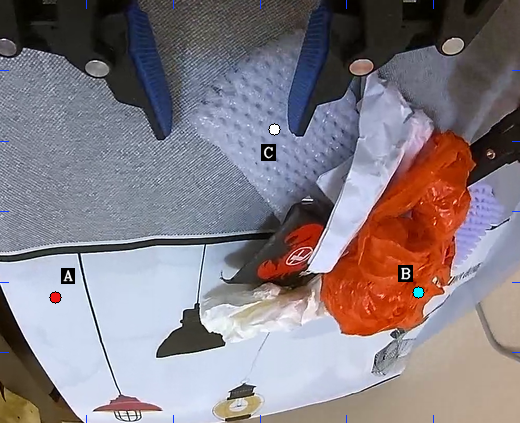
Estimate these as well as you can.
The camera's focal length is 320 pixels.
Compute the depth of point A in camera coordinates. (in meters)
0.154 meters
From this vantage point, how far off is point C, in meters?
0.131 meters
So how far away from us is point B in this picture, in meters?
0.146 meters
